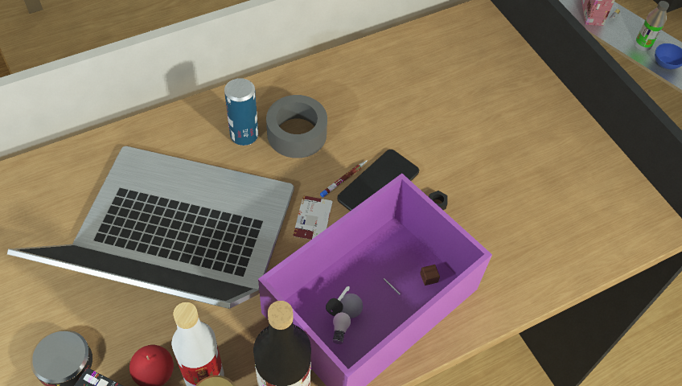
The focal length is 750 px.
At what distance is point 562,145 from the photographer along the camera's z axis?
144.1 cm

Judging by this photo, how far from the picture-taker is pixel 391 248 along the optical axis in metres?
1.296

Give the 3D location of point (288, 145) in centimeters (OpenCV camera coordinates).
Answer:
(-9.5, -8.7, 136.7)

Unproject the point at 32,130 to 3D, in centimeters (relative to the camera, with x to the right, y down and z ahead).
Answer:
(-57.4, -11.6, 140.2)

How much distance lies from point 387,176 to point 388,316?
10.78 inches

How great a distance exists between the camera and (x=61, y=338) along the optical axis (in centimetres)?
114.6

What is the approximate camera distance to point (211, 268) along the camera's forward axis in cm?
125.0

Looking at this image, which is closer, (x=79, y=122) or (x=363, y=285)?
(x=363, y=285)

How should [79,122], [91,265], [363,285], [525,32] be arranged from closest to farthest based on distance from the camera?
1. [91,265]
2. [363,285]
3. [79,122]
4. [525,32]

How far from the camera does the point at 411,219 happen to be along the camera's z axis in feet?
4.228

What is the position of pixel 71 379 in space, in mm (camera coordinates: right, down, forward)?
(-399, 276, 1119)

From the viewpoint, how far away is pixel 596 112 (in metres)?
1.469

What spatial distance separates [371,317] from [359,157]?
32.4cm

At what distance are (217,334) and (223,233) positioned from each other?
179 mm

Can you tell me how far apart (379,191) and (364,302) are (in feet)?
0.605

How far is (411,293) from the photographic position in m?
1.250

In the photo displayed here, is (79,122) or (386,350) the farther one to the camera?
(79,122)

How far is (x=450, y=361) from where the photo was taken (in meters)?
1.191

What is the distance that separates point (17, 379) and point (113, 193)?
347 mm

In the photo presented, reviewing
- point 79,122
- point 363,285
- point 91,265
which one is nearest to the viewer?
point 91,265

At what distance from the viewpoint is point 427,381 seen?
2053 mm

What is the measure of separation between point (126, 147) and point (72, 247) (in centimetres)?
23.4

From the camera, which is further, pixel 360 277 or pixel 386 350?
pixel 360 277
